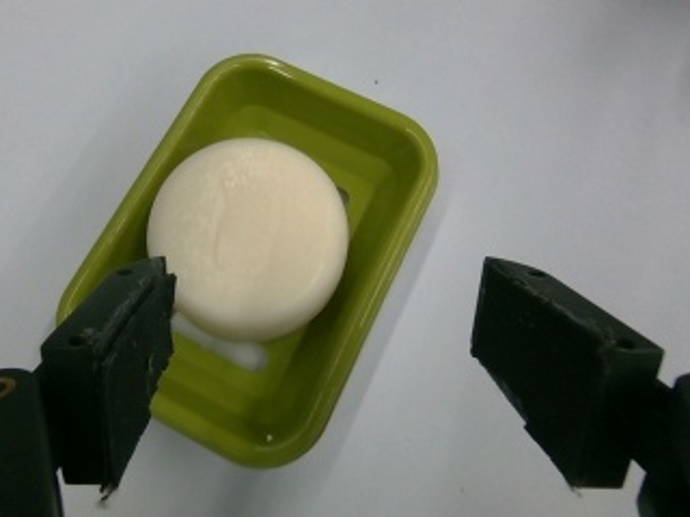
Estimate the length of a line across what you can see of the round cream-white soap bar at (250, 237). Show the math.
Physical size ≈ 6.5 cm
Edges: (205, 147), (296, 328)
Size in pixels = √((296 - 205)² + (328 - 147)²) = 203 px
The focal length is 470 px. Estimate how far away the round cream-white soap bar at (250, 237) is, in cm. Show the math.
Distance = focal length · physical size / size in pixels = 470 · 6.5 / 203 = 15.0 cm
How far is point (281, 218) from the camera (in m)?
0.14
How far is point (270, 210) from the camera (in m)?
0.14
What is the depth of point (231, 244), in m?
0.14
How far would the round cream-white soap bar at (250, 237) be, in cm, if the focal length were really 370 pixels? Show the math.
Distance = focal length · physical size / size in pixels = 370 · 6.5 / 203 = 11.8 cm
